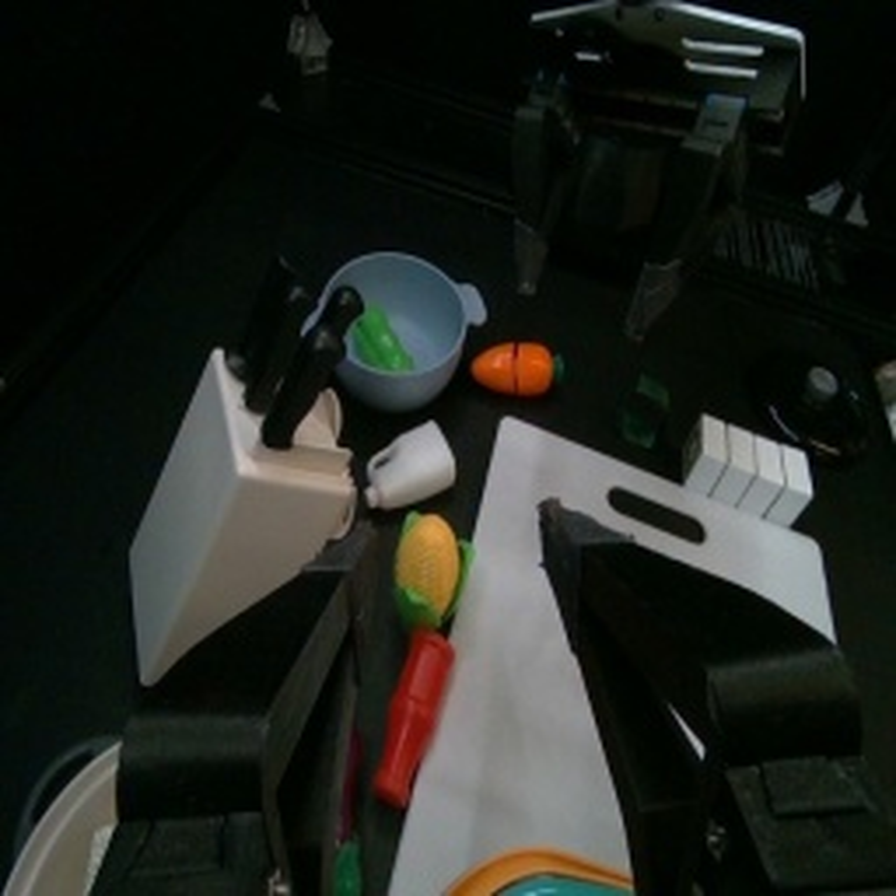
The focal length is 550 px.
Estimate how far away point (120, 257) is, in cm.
49.3
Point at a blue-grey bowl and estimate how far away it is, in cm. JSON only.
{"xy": [418, 292], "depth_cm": 50.3}
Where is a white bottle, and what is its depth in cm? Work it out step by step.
Position in the image: (407, 467)
Edge pixels: (366, 491), (450, 449)
Apparent span = √((450 - 366)² + (491 - 449)²) = 94 px
Real span ≈ 6.7 cm
Distance = focal length × real span / apparent span = 550 × 6.7 / 94 = 39.2 cm
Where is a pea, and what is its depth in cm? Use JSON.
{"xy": [386, 348], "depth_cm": 45.7}
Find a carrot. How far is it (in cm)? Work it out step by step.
Position in the image: (516, 362)
Edge pixels: (470, 371), (551, 371)
Apparent span = 551 - 470 = 81 px
Real span ≈ 7.0 cm
Distance = focal length × real span / apparent span = 550 × 7.0 / 81 = 47.5 cm
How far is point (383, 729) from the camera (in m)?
0.332
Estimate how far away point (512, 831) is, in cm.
31.5
